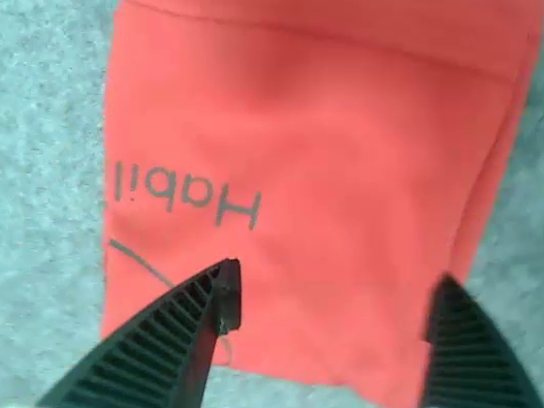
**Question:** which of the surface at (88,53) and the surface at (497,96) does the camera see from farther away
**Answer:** I think the surface at (88,53).

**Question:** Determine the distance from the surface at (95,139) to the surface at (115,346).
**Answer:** That's roughly 0.141 metres.

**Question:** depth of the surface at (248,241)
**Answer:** 0.190 metres, roughly.

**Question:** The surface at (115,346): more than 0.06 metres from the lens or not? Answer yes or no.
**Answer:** Yes

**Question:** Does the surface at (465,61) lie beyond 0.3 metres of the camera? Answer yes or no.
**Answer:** No

